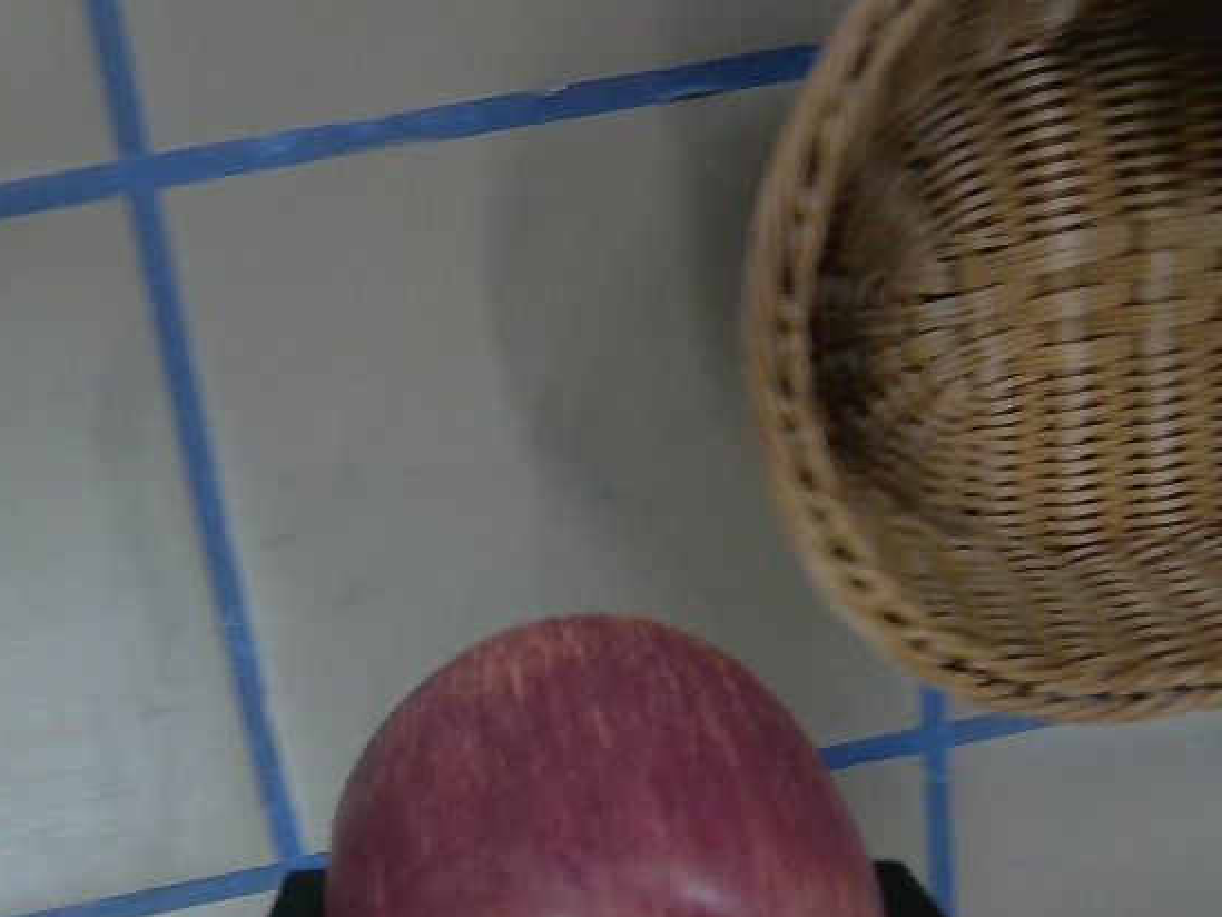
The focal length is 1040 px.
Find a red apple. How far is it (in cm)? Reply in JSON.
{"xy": [602, 866], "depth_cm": 12.0}
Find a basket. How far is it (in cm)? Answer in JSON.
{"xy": [987, 257], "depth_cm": 33.5}
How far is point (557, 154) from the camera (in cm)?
32.2
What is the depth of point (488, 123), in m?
0.318
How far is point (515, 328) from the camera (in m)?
0.333
